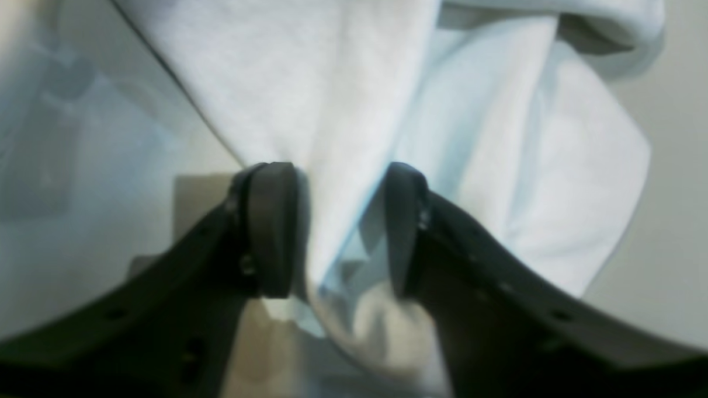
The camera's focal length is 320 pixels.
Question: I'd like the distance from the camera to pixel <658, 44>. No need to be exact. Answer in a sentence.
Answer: The z-distance from the camera to pixel <658, 44> is 5 inches.

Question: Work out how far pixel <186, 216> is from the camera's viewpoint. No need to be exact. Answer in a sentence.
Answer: Along the camera's viewing axis, pixel <186, 216> is 5 inches out.

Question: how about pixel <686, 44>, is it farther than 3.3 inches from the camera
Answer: Yes

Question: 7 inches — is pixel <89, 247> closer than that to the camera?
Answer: Yes

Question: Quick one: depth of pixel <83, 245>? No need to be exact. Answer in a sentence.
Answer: The photo places pixel <83, 245> at a depth of 5 inches.

